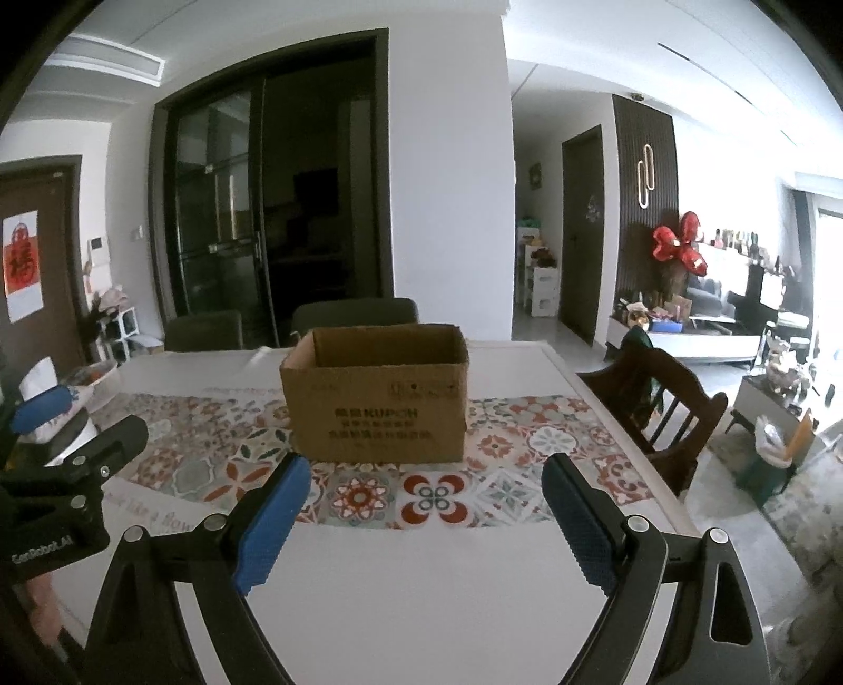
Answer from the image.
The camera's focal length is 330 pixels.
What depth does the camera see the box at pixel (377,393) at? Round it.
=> Around 38 cm.
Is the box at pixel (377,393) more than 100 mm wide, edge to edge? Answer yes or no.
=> Yes.
